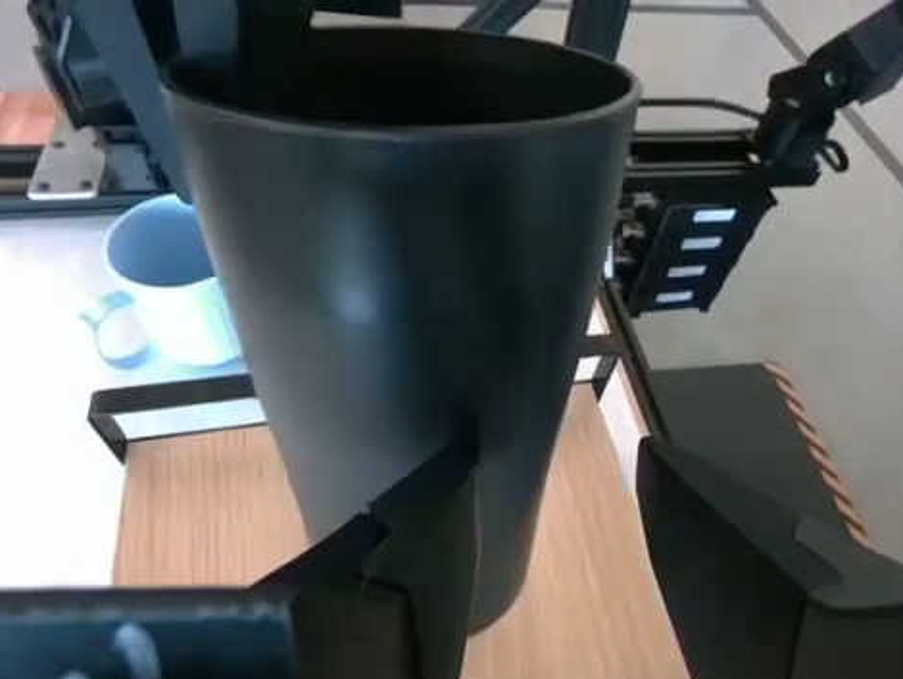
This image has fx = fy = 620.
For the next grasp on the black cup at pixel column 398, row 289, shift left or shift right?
left
